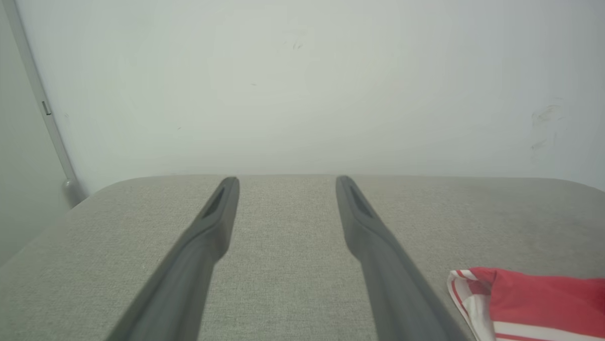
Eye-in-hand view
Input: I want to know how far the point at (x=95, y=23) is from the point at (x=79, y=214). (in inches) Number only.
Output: 18.1
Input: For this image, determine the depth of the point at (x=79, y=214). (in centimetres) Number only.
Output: 38.0
